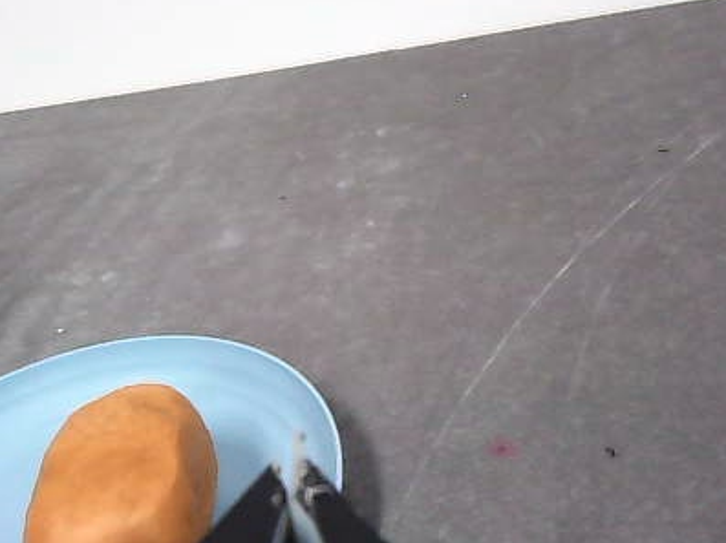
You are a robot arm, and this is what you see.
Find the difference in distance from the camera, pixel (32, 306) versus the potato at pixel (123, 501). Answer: 23.0 centimeters, approximately.
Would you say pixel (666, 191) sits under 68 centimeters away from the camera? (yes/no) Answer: yes
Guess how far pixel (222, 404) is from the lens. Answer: Estimated at 33.8 centimeters.
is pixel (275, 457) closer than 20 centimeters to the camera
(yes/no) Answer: no
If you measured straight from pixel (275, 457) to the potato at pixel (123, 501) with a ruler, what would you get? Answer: Best guess: 8.5 centimeters.
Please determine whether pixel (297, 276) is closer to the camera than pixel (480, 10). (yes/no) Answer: yes
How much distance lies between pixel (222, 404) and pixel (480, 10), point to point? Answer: That's roughly 51.2 centimeters.
